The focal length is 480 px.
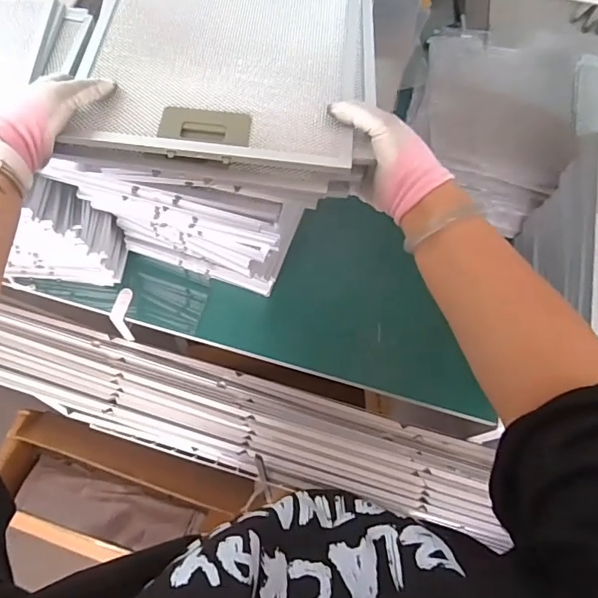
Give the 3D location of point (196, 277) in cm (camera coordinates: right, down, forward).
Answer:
(-20.6, -4.4, 93.8)

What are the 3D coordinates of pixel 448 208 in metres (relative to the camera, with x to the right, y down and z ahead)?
(0.129, -0.081, 0.441)

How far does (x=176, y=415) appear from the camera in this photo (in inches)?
37.53

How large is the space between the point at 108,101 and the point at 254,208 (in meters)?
0.18

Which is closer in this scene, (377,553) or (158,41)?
(377,553)

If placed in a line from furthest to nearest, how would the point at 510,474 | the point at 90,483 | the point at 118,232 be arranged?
1. the point at 90,483
2. the point at 118,232
3. the point at 510,474

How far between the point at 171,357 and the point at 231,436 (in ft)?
0.66

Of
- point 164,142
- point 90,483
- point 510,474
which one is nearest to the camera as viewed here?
point 510,474

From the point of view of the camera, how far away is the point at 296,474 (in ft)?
3.07

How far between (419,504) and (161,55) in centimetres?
84.2

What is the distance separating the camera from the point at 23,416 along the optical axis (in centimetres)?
102.5

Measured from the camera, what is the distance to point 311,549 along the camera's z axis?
1.105ft

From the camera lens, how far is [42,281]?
0.87m

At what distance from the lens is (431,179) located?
44.4 cm

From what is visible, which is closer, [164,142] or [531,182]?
[164,142]

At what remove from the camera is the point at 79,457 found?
3.553 ft

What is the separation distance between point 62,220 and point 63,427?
64.0cm

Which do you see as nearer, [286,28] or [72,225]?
[286,28]

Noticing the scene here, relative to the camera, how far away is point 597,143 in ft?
2.47

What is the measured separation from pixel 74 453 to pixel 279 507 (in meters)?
0.91

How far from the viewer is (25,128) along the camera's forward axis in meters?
0.39

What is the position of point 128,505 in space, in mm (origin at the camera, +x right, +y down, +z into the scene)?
(-400, 480, 1112)

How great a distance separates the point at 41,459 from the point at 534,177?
1.21 metres
